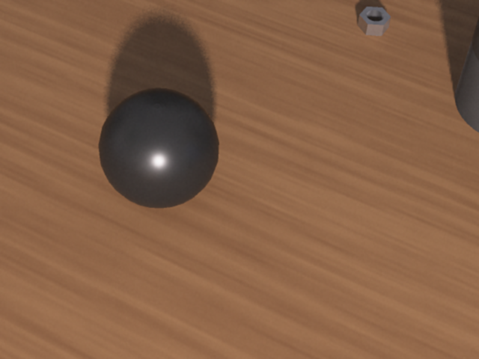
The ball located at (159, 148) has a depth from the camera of 0.38m.
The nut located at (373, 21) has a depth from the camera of 0.51m.
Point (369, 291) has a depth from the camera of 0.40m.
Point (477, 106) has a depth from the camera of 0.46m.
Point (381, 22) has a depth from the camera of 0.51m.
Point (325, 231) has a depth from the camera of 0.42m.
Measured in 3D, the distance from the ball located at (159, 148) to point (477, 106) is 0.18m.
